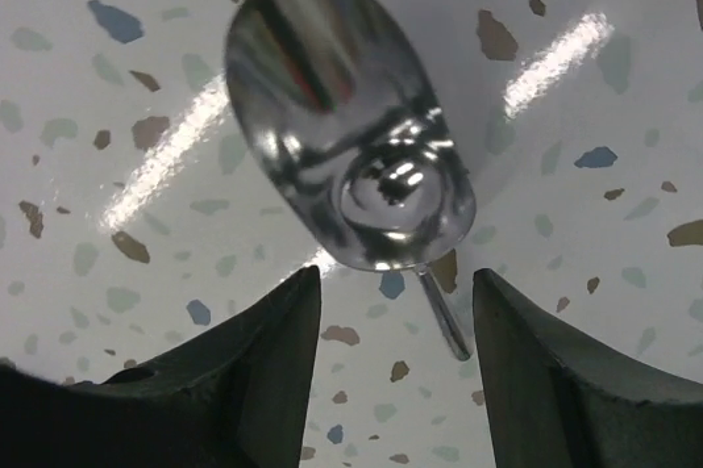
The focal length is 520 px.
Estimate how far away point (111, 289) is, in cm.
25.8
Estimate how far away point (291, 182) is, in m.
0.157
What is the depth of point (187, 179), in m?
0.226
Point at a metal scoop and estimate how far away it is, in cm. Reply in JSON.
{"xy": [338, 112], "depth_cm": 14.6}
